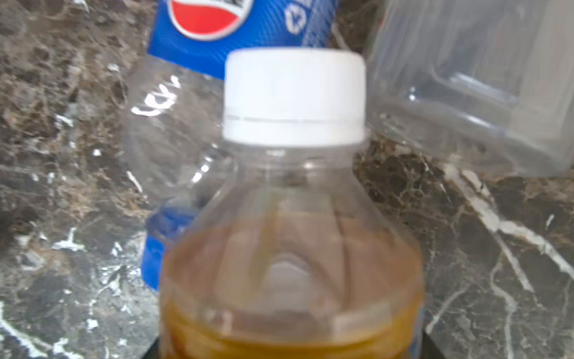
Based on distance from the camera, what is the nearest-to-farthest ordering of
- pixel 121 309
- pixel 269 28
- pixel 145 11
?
pixel 269 28 < pixel 145 11 < pixel 121 309

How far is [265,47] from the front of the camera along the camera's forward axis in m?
0.088

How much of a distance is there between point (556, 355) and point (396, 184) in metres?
0.099

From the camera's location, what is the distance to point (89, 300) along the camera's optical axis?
16.7 cm

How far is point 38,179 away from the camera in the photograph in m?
0.159

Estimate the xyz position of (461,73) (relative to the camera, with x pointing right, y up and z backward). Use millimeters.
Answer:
(46, 26, -87)

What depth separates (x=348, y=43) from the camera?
140mm

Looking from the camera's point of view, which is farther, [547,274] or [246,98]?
[547,274]

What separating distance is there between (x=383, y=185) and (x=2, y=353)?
194mm

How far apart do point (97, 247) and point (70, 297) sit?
0.026 metres

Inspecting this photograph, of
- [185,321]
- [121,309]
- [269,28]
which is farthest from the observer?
[121,309]

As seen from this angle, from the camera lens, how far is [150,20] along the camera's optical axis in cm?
14.4

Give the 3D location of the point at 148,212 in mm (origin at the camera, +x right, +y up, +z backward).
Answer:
(-62, -13, -158)

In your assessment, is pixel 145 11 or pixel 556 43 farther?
pixel 145 11

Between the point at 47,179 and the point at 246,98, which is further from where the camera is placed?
the point at 47,179

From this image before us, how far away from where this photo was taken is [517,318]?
15.5cm

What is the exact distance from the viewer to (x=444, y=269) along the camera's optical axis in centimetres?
15.4

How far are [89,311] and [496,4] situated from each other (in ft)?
0.641

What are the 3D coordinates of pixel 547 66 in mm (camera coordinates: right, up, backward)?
(66, 27, -83)

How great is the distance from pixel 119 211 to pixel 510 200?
0.565 feet

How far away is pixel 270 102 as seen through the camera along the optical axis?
0.065 metres

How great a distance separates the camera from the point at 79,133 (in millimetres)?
154
